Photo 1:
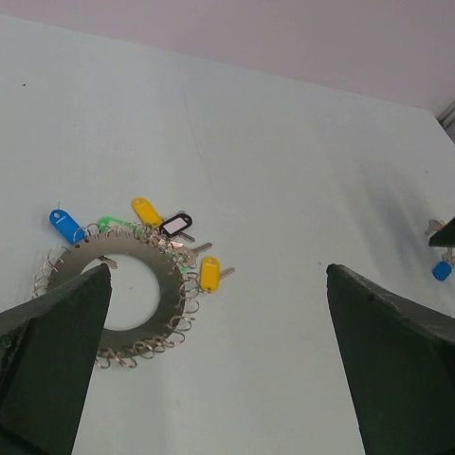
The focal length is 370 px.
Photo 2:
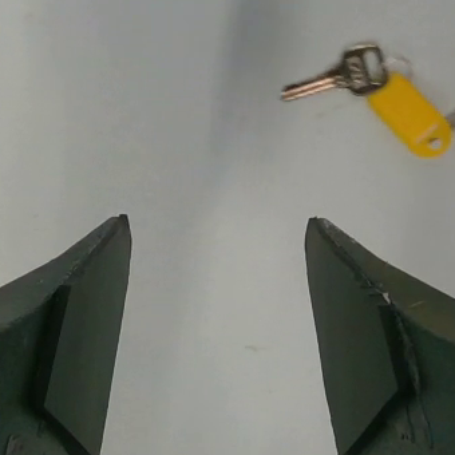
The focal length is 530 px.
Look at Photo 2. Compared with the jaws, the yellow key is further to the right in the image.
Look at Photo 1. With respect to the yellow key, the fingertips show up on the right side of the frame.
